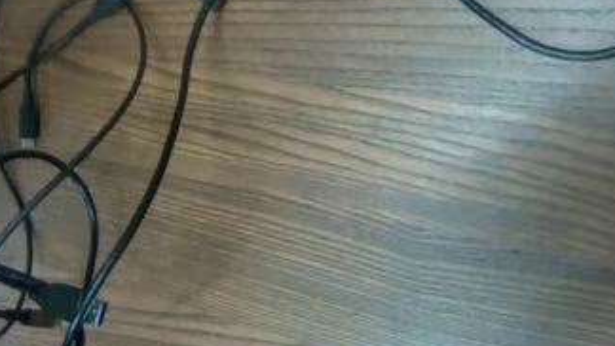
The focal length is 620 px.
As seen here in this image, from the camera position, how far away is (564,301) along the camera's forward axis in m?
0.324

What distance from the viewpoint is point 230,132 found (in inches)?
15.44

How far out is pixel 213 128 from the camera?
1.302 ft

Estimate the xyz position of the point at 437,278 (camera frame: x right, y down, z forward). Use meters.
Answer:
(0.075, 0.060, 0.351)

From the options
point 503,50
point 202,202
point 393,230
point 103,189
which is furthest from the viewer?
point 103,189

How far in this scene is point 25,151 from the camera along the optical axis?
0.466 m

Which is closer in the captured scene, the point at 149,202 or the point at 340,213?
the point at 340,213

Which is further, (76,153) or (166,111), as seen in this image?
(76,153)

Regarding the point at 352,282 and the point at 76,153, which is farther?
the point at 76,153

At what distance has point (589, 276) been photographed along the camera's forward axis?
316 millimetres

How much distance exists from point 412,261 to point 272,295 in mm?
98

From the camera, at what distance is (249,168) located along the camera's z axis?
0.391 meters

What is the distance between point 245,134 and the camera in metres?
0.388

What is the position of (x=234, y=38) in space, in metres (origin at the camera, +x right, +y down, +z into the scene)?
(-0.045, -0.083, 0.382)

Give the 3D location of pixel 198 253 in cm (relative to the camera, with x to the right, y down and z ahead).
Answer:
(-7.2, 5.4, 41.6)

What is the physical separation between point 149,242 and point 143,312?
5.3cm

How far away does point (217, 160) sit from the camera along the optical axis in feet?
1.310

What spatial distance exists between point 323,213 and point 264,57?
101 millimetres

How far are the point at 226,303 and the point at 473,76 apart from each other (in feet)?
0.709

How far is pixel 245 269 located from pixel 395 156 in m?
0.127

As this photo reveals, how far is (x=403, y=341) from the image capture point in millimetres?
365

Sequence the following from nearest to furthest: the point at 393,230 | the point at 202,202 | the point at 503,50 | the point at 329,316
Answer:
the point at 503,50 → the point at 393,230 → the point at 329,316 → the point at 202,202

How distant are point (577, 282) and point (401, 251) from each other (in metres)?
0.097
